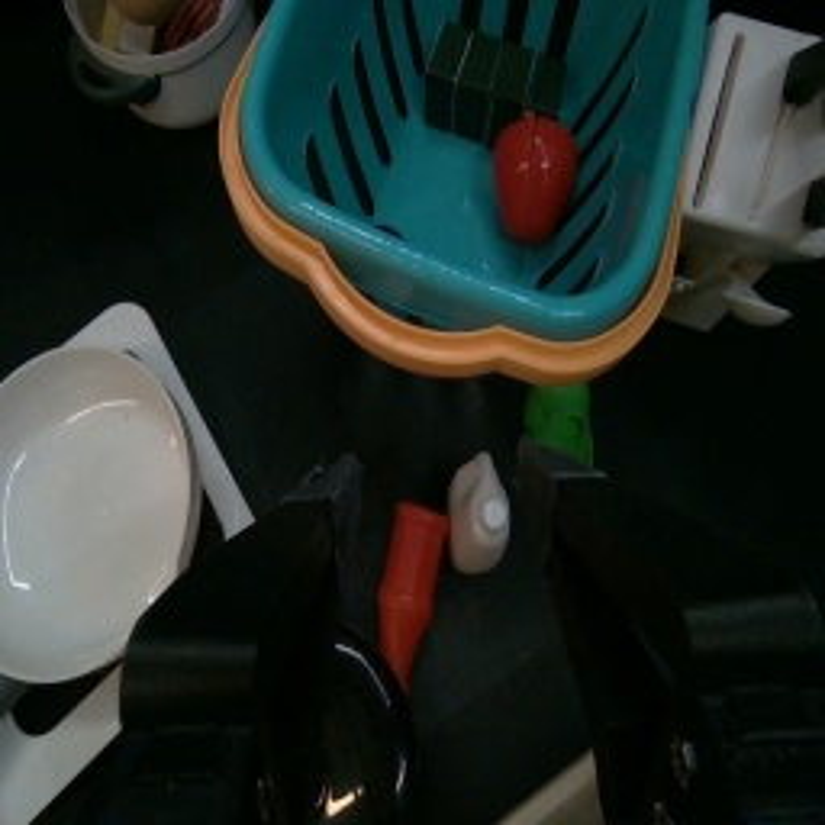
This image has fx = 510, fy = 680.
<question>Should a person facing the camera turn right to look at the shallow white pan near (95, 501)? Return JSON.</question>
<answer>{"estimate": "yes"}</answer>
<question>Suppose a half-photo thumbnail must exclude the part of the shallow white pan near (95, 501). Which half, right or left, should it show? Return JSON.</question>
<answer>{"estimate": "right"}</answer>
